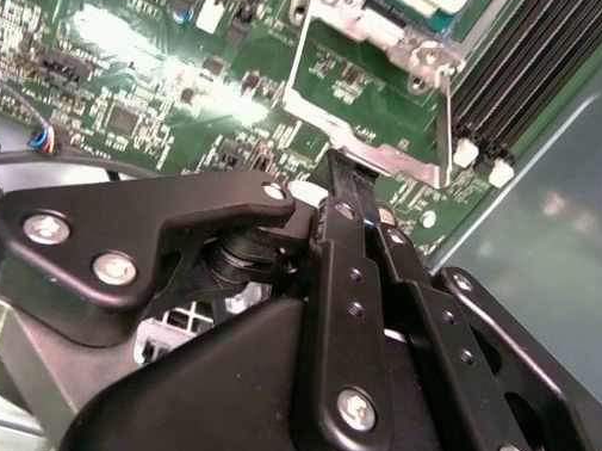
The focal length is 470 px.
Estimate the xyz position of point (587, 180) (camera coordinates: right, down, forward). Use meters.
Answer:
(0.111, -0.017, 0.180)

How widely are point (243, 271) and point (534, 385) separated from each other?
6.7 cm

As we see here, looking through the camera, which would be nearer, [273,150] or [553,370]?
[553,370]

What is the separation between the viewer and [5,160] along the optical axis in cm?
18.9

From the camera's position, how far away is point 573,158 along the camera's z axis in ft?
0.62

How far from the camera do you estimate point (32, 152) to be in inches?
7.53

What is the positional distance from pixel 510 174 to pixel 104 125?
0.17m

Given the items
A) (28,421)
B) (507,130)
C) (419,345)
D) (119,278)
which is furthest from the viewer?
(507,130)

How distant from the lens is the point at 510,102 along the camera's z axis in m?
0.20

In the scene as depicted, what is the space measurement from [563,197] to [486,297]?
0.10 meters

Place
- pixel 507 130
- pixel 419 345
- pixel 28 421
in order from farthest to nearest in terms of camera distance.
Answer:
1. pixel 507 130
2. pixel 28 421
3. pixel 419 345

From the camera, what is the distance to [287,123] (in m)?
0.20

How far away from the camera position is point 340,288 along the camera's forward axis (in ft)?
0.29

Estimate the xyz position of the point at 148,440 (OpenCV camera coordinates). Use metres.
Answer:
(-0.017, 0.024, 0.054)

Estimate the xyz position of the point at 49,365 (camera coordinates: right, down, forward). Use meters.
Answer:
(-0.033, 0.019, 0.063)

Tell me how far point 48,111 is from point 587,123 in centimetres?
22.3

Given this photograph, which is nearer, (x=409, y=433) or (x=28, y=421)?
(x=409, y=433)

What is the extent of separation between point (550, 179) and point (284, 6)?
0.13m

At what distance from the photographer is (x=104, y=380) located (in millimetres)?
66

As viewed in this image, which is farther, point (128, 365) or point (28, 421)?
point (28, 421)

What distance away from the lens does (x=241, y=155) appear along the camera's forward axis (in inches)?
8.21

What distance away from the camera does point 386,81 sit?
192mm

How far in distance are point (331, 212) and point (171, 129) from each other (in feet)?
0.36
